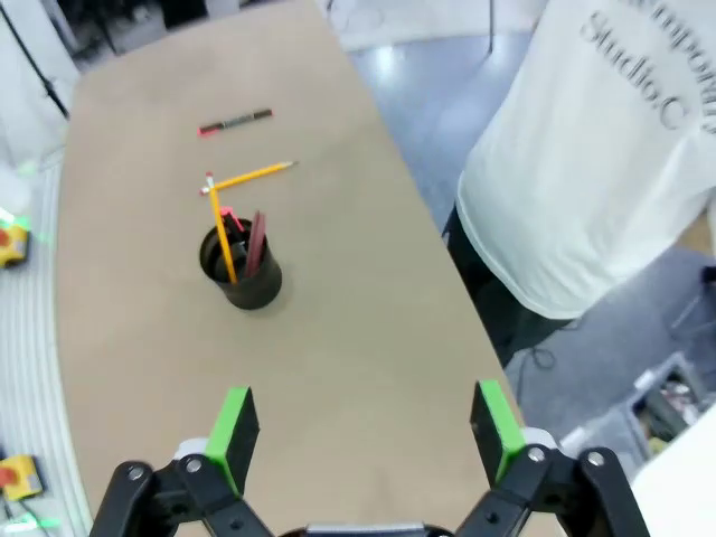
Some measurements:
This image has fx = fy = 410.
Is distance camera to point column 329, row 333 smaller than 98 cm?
yes
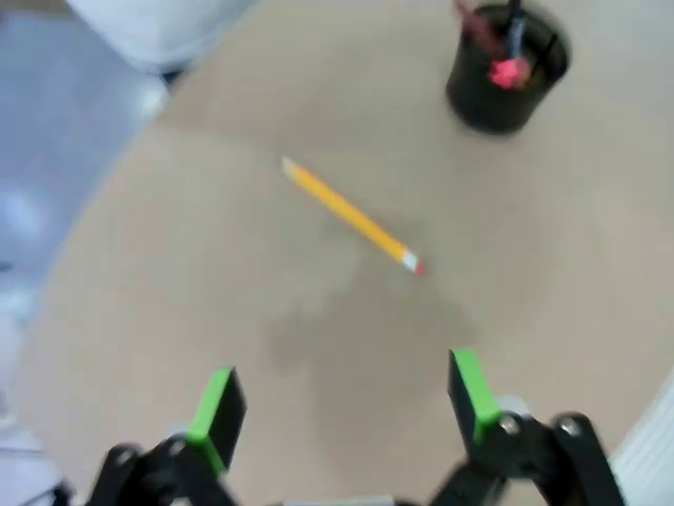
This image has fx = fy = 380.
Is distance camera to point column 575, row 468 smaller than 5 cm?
no
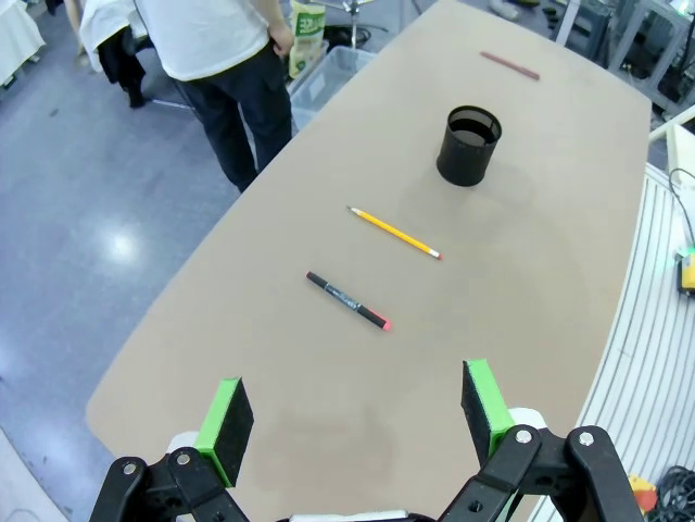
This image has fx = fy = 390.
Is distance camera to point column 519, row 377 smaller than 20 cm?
no
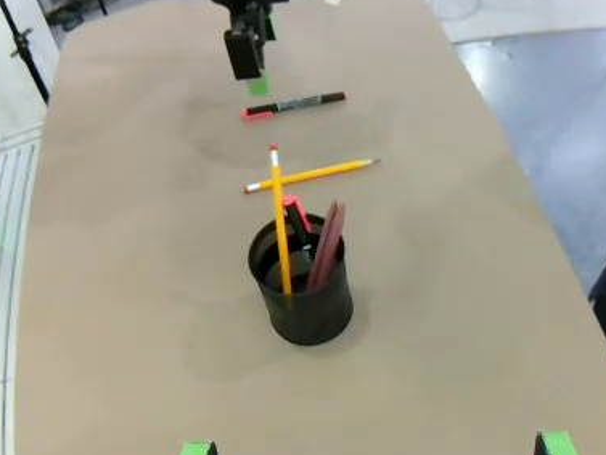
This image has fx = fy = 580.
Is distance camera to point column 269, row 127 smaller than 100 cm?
yes
